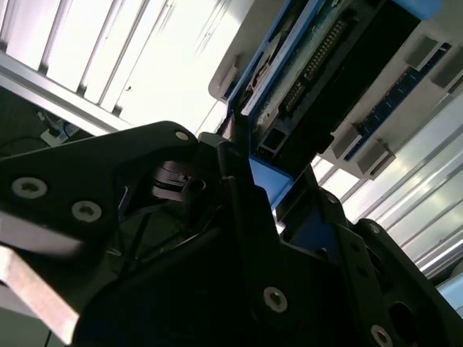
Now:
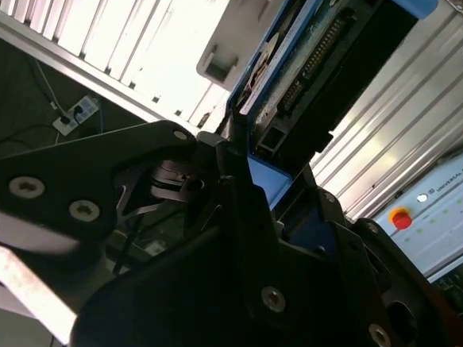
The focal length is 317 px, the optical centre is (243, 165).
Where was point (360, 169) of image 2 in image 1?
[427, 220]
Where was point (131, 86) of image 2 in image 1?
[115, 111]
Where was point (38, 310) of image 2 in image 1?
on the gripper
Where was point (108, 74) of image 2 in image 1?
[82, 95]
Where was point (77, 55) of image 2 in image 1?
[36, 70]
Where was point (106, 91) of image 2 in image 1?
[79, 120]
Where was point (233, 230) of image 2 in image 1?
on the gripper
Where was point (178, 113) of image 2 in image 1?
hidden
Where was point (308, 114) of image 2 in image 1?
moved
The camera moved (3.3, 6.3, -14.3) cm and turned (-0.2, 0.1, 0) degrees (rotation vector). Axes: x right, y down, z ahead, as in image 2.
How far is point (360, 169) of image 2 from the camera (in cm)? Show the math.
Same point in image 1: (427, 220)
Lens distortion: small
Corrected for the turn = (427, 220) rotated by (0.2, -0.1, 0) degrees = (426, 219)
Disparity in x = 426 - 360 = 66 px
Pixels from centre = 426 - 243 = 183 px
Depth = (focal length · move right - pixels from centre · move ahead) / disparity = (317 · 3.3 - 183 · (-14.3)) / 66 = (1046.1 - (-2616.9)) / 66 = 3663 / 66 = 55.5 cm
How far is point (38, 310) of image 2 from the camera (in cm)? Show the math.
Same point in image 1: it moves with the camera, so can't triangulate
Depth ≈ 6.4 cm
